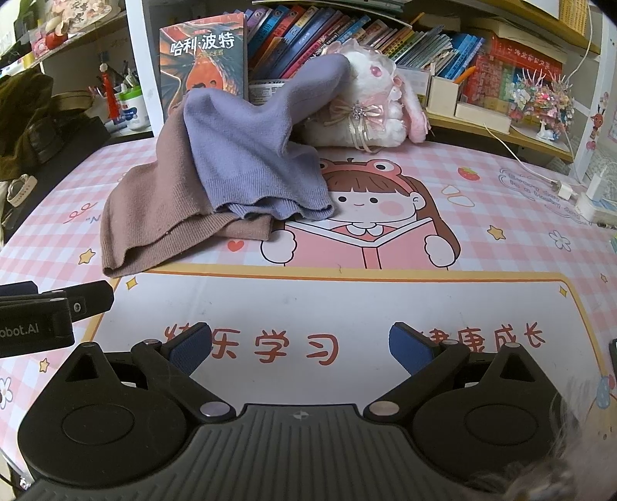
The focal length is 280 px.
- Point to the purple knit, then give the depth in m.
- (255, 162), 0.300 m
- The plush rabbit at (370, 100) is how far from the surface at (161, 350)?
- 0.403 m
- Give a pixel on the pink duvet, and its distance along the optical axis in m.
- I don't see the pink duvet anywhere in the frame.
